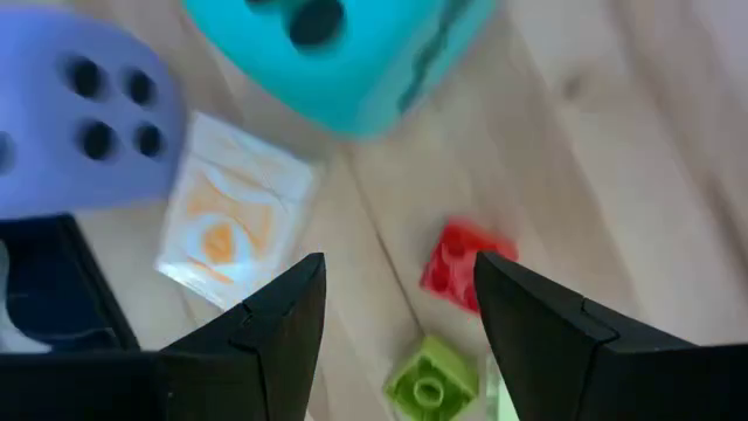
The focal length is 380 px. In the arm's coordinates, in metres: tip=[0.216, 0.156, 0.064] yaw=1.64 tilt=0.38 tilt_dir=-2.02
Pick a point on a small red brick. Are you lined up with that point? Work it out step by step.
Small red brick: at (461, 263)
Spot straight below the gripper: (442, 227)
Error right in the picture: about 0.009 m
Error up in the picture: about -0.013 m
Picture right, in the arm's axes = (cos(yaw), sin(yaw)) = (cos(1.64), sin(1.64)) = (-0.069, 0.998)
Picture up, in the arm's axes = (-sin(yaw), cos(yaw)) = (-0.998, -0.069)
Move = error right * picture right + error up * picture up = 0.009 * (-0.069, 0.998) + (-0.013) * (-0.998, -0.069) = (0.012, 0.010) m
Target = tip + move = (0.216, 0.156) + (0.012, 0.010) = (0.228, 0.166) m
Distance to move = sqrt(0.012^2 + 0.010^2) = 0.016 m
Lined up (within 0.02 m)? 0.016 < 0.02, so yes
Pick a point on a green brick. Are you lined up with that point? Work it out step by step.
Green brick: at (433, 380)
Spot straight below the gripper: (442, 227)
Error right in the picture: about 0.000 m
Error up in the picture: about -0.066 m
Picture right, in the arm's axes = (cos(yaw), sin(yaw)) = (cos(1.64), sin(1.64)) = (-0.069, 0.998)
Picture up, in the arm's axes = (-sin(yaw), cos(yaw)) = (-0.998, -0.069)
Move = error right * picture right + error up * picture up = 0.000 * (-0.069, 0.998) + (-0.066) * (-0.998, -0.069) = (0.066, 0.005) m
Target = tip + move = (0.216, 0.156) + (0.066, 0.005) = (0.282, 0.161) m
Distance to move = sqrt(0.066^2 + 0.005^2) = 0.066 m
Lined up (within 0.02 m)? 0.066 >= 0.02, so no
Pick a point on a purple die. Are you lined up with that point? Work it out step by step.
Purple die: at (81, 111)
Spot straight below the gripper: (442, 227)
Error right in the picture: about -0.137 m
Error up in the picture: about 0.049 m
Picture right, in the arm's axes = (cos(yaw), sin(yaw)) = (cos(1.64), sin(1.64)) = (-0.069, 0.998)
Picture up, in the arm's axes = (-sin(yaw), cos(yaw)) = (-0.998, -0.069)
Move = error right * picture right + error up * picture up = -0.137 * (-0.069, 0.998) + 0.049 * (-0.998, -0.069) = (-0.039, -0.140) m
Target = tip + move = (0.216, 0.156) + (-0.039, -0.140) = (0.177, 0.016) m
Distance to move = sqrt((-0.039)^2 + (-0.140)^2) = 0.145 m
Lined up (within 0.02 m)? 0.145 >= 0.02, so no
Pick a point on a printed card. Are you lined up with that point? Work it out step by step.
Printed card: at (234, 216)
Spot straight below the gripper: (442, 227)
Error right in the picture: about -0.099 m
Error up in the picture: about 0.000 m
Picture right, in the arm's axes = (cos(yaw), sin(yaw)) = (cos(1.64), sin(1.64)) = (-0.069, 0.998)
Picture up, in the arm's axes = (-sin(yaw), cos(yaw)) = (-0.998, -0.069)
Move = error right * picture right + error up * picture up = -0.099 * (-0.069, 0.998) + 0.000 * (-0.998, -0.069) = (0.007, -0.099) m
Target = tip + move = (0.216, 0.156) + (0.007, -0.099) = (0.223, 0.057) m
Distance to move = sqrt(0.007^2 + (-0.099)^2) = 0.099 m
Lined up (within 0.02 m)? 0.099 >= 0.02, so no
